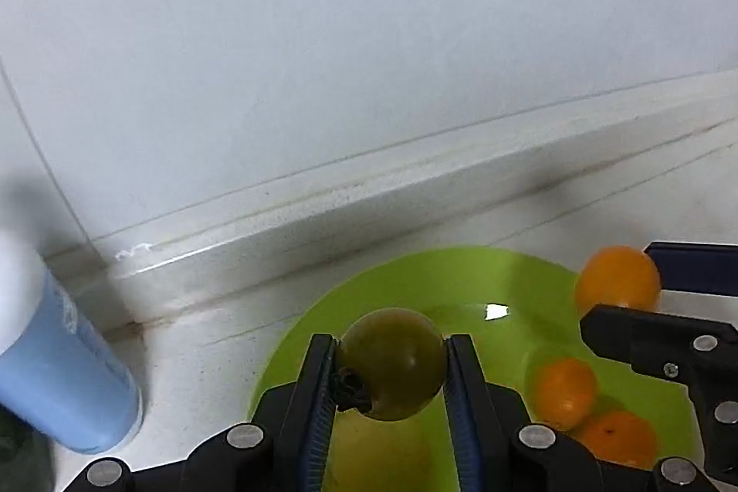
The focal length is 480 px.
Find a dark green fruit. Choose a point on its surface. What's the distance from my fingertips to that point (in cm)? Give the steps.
Where the fingertips would meet: pixel (388, 350), depth ≈ 13.1 cm
Dark green fruit: pixel (393, 349), depth ≈ 10.6 cm
Forward = object depth − fingertip depth = 10.6 − 13.1 = -2.5 cm
Right of the fingertips ≈ 0.1 cm
Down from the fingertips ≈ -0.7 cm
Total distance = √(forward² + right² + down²) = √((-2.5)² + 0.1² + (-0.7)²) = 2.6 cm
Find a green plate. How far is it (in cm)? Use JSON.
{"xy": [500, 296], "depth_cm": 26.2}
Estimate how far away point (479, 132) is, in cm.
29.5
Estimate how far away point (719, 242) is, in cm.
30.5
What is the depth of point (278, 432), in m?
0.082
